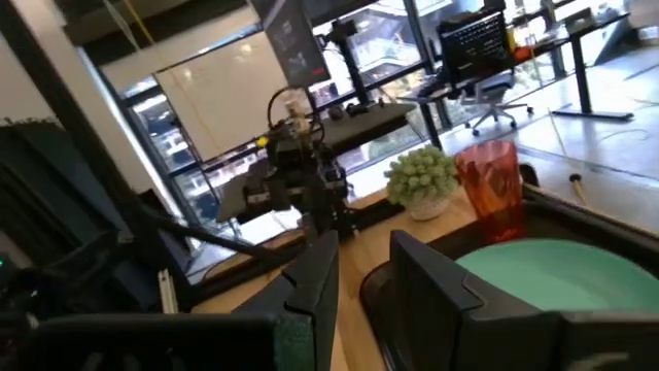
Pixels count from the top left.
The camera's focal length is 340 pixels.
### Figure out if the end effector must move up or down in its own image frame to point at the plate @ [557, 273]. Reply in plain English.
For the fingers to point right at the plate, the wrist-cam view says move down.

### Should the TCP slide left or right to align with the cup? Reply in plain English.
With the gripper as reference, the cup sits to the right.

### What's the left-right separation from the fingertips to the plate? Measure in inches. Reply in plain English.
Laterally, the plate lies away from the gripper tips by 11.0 inches right.

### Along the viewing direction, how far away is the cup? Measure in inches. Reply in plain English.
The cup has a depth from the camera of 19.5 inches.

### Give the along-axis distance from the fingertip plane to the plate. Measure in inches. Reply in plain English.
Projected onto the approach axis, the distance from the fingertips to the plate comes to 10.6 inches.

